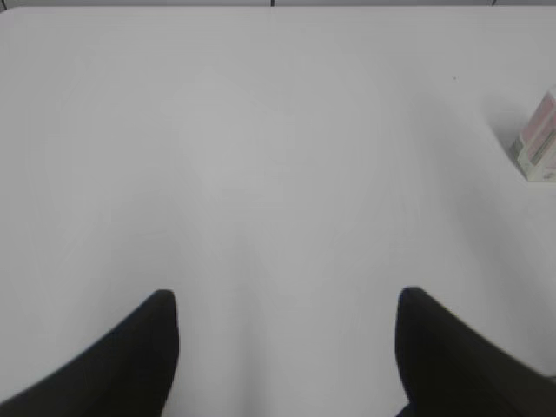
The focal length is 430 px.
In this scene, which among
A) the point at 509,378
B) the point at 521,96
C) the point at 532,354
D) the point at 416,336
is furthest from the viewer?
the point at 521,96

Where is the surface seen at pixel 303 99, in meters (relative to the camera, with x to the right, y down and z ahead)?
(0.032, -0.120, 0.539)

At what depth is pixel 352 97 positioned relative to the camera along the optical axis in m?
0.547

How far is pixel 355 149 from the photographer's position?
48.5 centimetres

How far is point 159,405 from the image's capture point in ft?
0.343

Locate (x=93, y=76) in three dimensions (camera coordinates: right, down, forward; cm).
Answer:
(-23.5, -15.1, 54.8)

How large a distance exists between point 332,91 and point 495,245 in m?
0.270

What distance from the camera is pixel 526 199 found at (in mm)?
445

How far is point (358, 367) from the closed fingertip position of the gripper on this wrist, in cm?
24.5

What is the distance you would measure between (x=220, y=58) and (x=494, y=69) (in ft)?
1.251

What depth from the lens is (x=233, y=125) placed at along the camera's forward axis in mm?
503

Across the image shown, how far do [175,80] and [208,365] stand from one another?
36.2 centimetres

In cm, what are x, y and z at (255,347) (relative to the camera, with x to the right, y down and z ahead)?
(-1.8, 12.3, 34.3)

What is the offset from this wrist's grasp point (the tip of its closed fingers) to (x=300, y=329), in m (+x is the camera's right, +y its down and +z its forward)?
(0.015, 0.076, 0.233)

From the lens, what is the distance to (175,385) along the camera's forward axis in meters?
0.326

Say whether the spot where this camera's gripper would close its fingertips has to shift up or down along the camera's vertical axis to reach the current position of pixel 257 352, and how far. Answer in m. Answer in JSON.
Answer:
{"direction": "down", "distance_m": 0.090}

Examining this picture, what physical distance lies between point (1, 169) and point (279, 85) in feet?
1.076

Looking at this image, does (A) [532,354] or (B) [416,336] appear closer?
(B) [416,336]

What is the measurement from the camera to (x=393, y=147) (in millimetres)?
492

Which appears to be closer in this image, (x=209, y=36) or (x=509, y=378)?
(x=509, y=378)

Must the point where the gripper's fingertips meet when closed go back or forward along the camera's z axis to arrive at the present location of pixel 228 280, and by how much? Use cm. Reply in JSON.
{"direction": "forward", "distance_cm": 25.8}

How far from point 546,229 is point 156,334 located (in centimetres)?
43.0

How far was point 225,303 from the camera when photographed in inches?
14.34

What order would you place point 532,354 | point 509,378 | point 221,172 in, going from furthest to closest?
1. point 221,172
2. point 532,354
3. point 509,378

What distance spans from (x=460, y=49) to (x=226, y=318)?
1.702ft

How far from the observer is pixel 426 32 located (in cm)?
65.3

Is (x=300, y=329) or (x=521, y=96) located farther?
(x=521, y=96)
